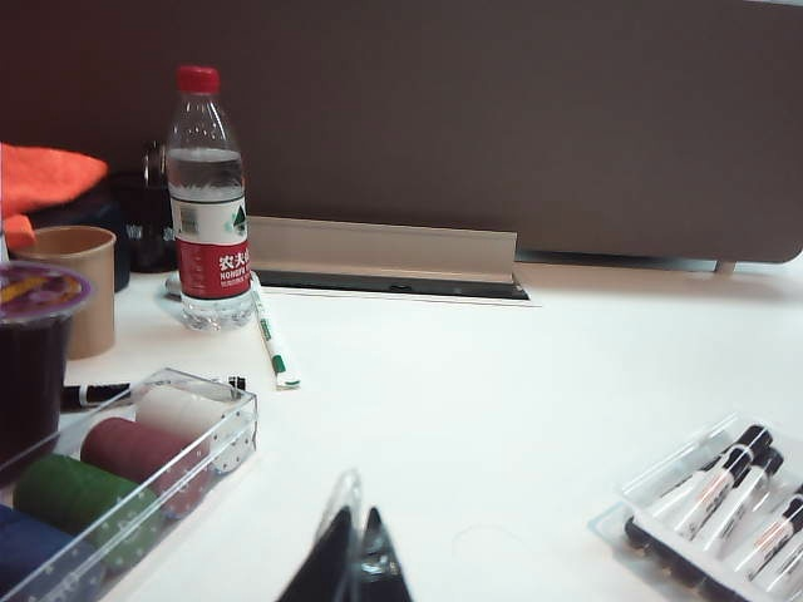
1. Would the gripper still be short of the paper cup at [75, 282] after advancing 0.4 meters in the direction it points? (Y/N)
N
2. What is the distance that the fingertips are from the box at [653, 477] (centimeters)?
Around 33.1 centimeters
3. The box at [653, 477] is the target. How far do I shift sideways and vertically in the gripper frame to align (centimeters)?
Right by 16.4 centimeters, down by 20.0 centimeters
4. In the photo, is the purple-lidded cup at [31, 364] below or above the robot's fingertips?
Above
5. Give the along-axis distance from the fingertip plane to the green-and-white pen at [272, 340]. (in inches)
Around 14.3 inches
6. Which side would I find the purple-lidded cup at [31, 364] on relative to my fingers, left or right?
Left
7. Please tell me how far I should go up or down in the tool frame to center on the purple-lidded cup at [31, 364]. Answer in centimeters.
Down by 9.7 centimeters
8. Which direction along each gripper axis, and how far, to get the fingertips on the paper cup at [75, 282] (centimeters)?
Left by 18.7 centimeters, down by 7.1 centimeters, forward by 22.8 centimeters
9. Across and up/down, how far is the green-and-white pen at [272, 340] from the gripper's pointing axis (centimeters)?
Left by 11.9 centimeters, down by 19.8 centimeters
